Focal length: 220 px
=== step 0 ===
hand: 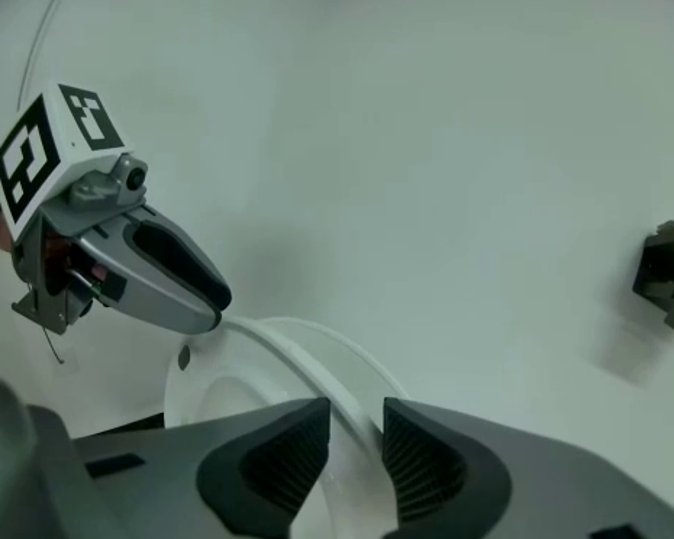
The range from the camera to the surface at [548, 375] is 244 millimeters.
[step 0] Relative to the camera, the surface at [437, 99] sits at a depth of 384 millimeters.
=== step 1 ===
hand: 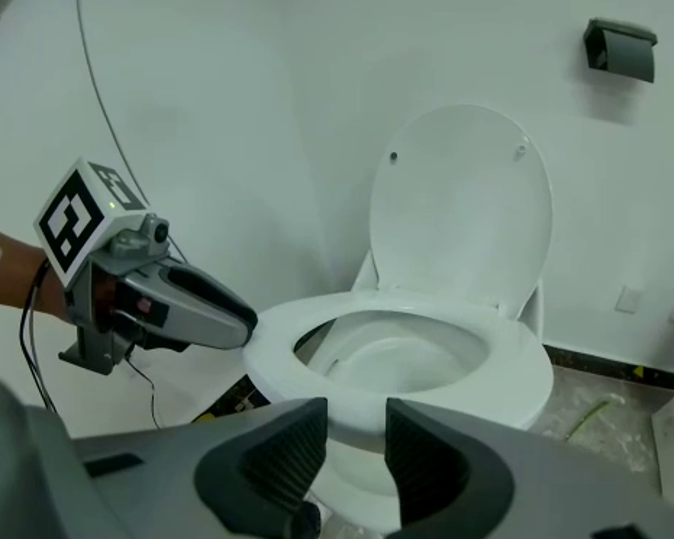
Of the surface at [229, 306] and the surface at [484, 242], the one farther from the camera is the surface at [484, 242].
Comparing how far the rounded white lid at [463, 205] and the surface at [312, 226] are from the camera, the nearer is the rounded white lid at [463, 205].
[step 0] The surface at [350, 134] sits 514 millimeters from the camera.
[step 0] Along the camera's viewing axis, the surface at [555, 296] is 253 millimeters out.
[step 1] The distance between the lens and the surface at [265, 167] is 837 millimeters.
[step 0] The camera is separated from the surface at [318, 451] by 89 millimeters.
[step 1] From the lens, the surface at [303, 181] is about 984 millimeters away.
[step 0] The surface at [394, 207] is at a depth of 437 millimeters.
